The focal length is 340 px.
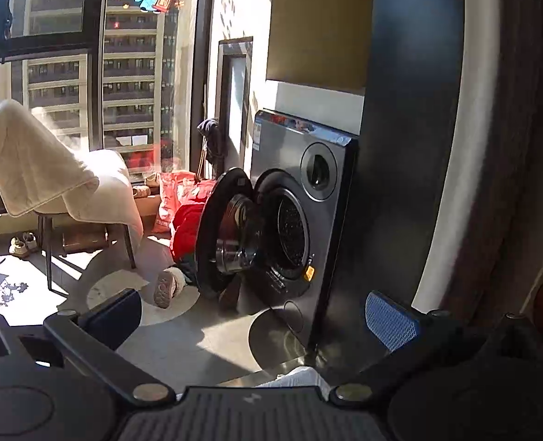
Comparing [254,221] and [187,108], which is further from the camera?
[187,108]

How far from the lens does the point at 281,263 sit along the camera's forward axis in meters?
1.384

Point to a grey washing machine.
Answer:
(295, 217)

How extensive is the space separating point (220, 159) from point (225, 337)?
40.13 inches

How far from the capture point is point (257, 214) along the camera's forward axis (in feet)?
4.424

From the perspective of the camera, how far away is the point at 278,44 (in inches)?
52.89

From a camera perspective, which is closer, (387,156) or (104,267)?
(387,156)

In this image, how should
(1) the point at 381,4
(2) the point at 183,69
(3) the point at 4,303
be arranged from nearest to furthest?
(1) the point at 381,4 < (3) the point at 4,303 < (2) the point at 183,69

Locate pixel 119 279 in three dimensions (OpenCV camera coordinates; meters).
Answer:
(-0.743, 0.295, 1.564)

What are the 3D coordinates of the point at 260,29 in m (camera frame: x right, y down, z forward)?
(-0.038, -0.804, 1.296)

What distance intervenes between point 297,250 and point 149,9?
166.0 centimetres

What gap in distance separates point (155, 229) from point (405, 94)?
65.73 inches

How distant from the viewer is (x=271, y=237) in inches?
57.03

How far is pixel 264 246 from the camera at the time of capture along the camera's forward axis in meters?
1.434

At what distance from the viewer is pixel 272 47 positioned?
52.56 inches

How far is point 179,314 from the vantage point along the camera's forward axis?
1.377 m

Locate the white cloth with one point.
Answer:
(295,379)

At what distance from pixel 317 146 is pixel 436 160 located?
0.407 meters

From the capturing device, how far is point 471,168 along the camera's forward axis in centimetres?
62.9
